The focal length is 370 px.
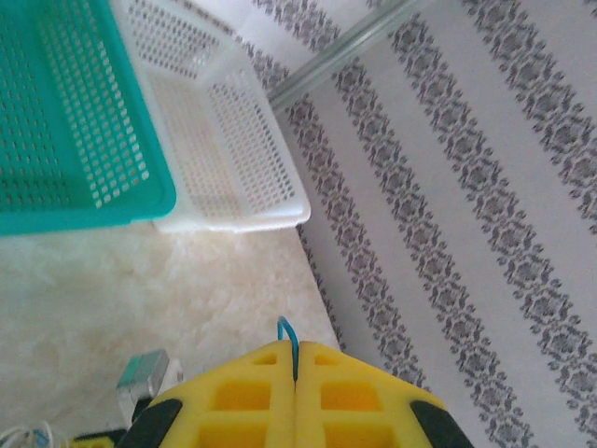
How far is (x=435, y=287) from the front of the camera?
2.212 ft

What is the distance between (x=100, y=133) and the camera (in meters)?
0.393

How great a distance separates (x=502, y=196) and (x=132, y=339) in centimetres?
59.6

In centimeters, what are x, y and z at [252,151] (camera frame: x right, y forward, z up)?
(-6.8, 62.4, 12.8)

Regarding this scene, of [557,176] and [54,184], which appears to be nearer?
[54,184]

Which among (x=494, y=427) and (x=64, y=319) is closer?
(x=64, y=319)

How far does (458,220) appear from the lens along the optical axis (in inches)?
25.73

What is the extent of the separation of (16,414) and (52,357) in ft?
0.155

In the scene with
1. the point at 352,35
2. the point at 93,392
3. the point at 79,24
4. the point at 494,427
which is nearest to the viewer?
the point at 93,392

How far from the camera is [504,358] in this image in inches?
24.14

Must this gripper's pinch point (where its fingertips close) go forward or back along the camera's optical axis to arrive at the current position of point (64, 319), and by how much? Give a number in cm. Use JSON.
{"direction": "forward", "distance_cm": 24.4}

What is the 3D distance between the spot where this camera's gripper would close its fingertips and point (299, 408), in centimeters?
3.2

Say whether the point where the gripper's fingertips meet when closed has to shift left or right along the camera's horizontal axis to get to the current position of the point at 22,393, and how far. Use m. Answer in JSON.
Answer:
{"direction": "left", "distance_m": 0.218}

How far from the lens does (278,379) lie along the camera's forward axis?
0.072 meters

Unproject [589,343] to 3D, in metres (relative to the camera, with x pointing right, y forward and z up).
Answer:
(0.451, 0.552, -0.178)

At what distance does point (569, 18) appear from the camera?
0.564 m

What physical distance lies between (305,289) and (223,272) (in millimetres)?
201

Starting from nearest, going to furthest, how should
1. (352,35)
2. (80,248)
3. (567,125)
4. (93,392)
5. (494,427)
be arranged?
(93,392)
(80,248)
(567,125)
(494,427)
(352,35)

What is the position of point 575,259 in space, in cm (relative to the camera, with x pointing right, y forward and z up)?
(43.7, 56.1, -4.9)

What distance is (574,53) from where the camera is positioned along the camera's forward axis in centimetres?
56.0

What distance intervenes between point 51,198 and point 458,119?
0.633 m

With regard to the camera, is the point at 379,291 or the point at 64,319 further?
the point at 379,291

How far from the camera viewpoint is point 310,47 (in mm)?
743

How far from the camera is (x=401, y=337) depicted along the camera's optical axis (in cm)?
70.6

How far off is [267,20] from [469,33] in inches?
14.09

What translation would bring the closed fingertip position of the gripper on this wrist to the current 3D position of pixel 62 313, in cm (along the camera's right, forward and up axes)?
(-21.5, 24.5, -4.6)

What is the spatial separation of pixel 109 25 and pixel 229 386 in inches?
17.60
